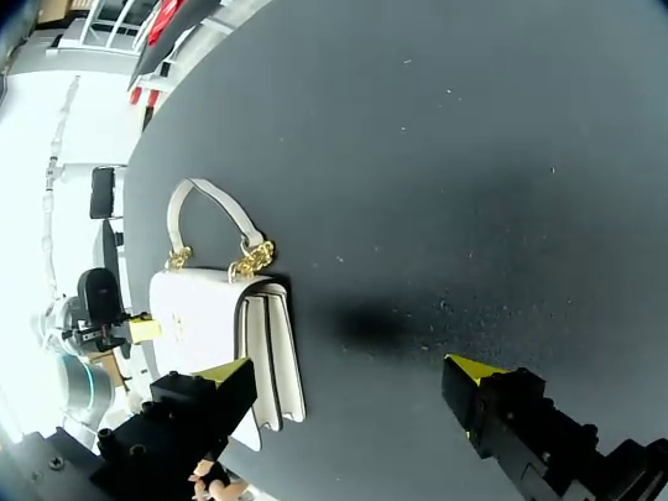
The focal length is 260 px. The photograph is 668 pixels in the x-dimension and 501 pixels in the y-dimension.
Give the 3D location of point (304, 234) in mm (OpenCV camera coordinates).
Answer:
(-20, -11, 180)

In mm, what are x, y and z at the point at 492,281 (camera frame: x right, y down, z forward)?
(81, 15, 115)

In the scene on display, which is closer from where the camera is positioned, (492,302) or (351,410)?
(492,302)

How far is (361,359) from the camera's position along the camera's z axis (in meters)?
0.161

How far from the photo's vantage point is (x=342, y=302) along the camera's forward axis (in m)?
0.167

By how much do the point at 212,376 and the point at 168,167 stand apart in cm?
35.2

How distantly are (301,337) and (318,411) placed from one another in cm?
6.8

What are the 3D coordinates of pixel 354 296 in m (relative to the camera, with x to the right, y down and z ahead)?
(0.013, 0.029, 0.161)

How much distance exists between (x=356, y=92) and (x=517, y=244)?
0.135 m

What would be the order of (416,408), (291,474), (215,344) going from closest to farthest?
(416,408) → (215,344) → (291,474)

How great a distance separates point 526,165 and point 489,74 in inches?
2.28

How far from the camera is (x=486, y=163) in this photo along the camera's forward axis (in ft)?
0.371

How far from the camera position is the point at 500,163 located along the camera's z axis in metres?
0.109

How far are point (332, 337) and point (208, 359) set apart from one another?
0.319 feet

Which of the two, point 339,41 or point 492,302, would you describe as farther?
point 339,41

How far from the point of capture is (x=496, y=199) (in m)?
0.112

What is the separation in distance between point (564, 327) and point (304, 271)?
0.552 ft

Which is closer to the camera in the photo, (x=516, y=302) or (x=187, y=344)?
(x=516, y=302)

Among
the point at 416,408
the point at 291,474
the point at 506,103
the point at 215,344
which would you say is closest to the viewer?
the point at 506,103

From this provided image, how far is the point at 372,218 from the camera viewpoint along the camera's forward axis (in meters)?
0.151

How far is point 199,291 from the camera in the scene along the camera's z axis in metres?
0.177

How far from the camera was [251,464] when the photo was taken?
0.274m

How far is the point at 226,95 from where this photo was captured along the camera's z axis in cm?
23.2
